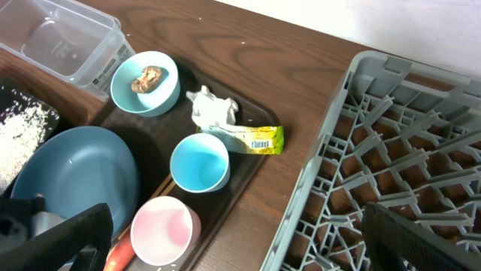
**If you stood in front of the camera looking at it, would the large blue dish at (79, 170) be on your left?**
No

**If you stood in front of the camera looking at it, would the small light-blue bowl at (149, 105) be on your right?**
Yes

